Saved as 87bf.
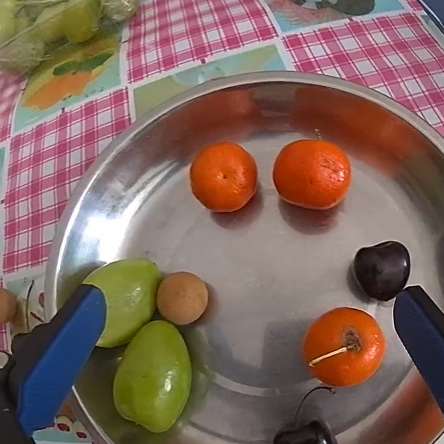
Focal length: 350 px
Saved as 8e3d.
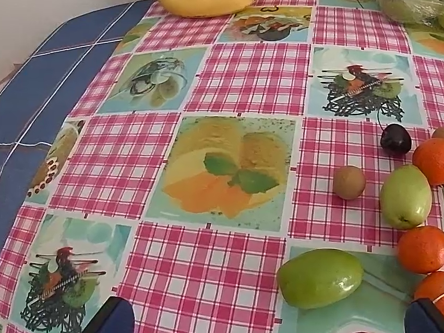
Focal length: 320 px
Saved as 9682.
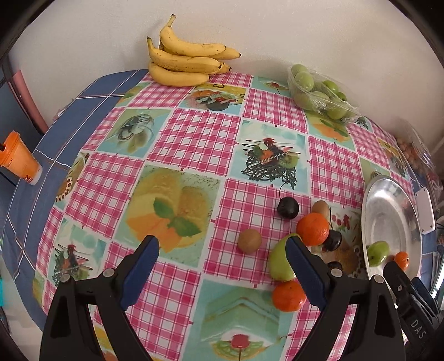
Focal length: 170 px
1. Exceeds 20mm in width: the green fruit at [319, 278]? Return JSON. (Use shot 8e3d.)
{"answer": true}
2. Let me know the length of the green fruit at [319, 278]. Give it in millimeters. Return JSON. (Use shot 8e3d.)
{"answer_mm": 55}
